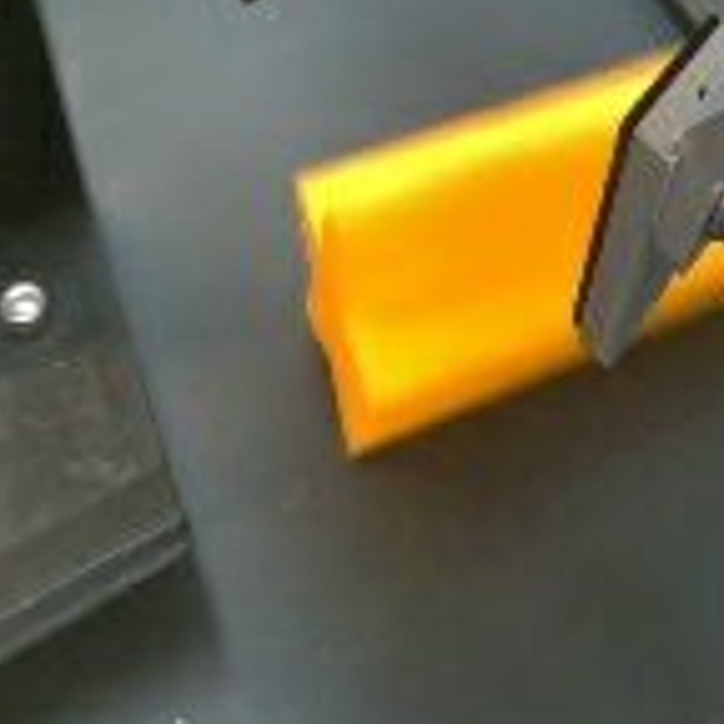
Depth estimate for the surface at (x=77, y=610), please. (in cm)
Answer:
Somewhere near 14.9 cm.
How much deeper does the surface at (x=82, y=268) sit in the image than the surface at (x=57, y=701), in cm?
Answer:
3.7 cm, approximately.
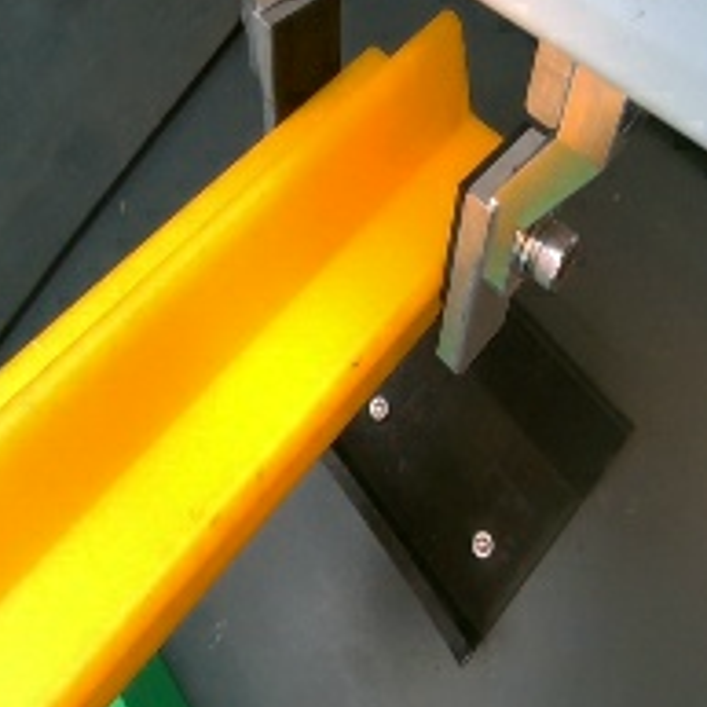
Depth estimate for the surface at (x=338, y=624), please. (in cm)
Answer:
Somewhere near 30.3 cm.
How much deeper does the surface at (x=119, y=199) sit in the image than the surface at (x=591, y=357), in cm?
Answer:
10.5 cm, approximately.
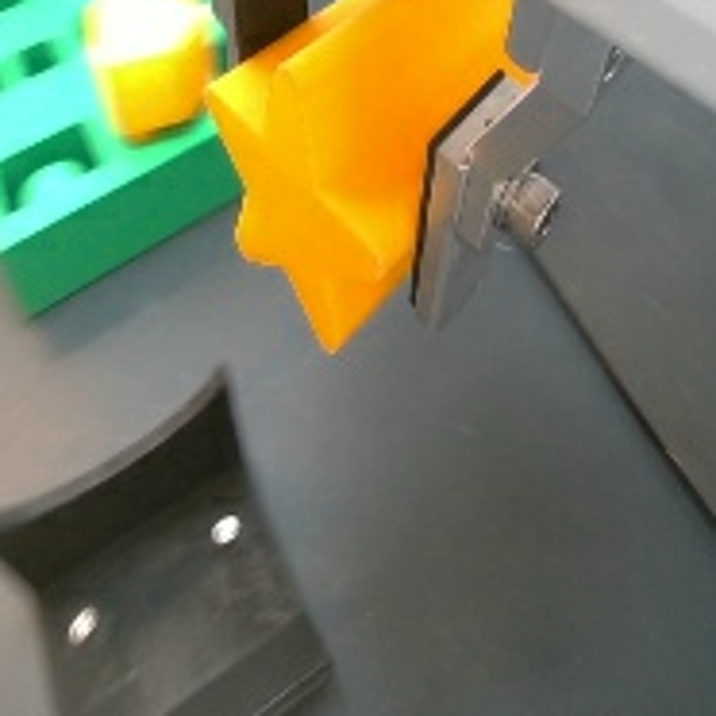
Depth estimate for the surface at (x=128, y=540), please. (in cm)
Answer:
Somewhere near 30.8 cm.
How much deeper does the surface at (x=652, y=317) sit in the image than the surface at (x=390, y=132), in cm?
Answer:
21.9 cm, approximately.
